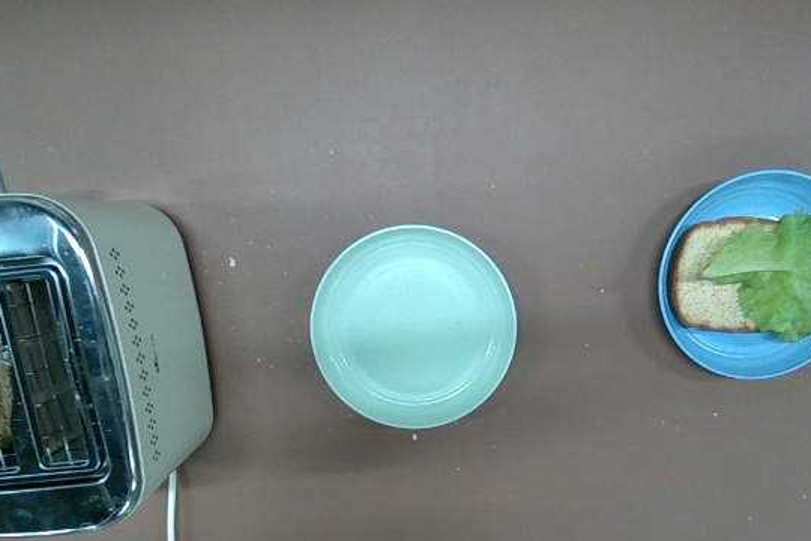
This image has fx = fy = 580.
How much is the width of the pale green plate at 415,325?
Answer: Roughly 20.1 cm.
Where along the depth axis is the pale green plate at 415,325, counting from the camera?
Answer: Roughly 57.9 cm.
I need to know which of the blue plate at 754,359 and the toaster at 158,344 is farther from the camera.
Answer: The blue plate.
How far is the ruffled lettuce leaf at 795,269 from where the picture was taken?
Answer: Roughly 54.1 cm.
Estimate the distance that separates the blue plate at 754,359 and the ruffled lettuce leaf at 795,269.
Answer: Roughly 9.4 cm.
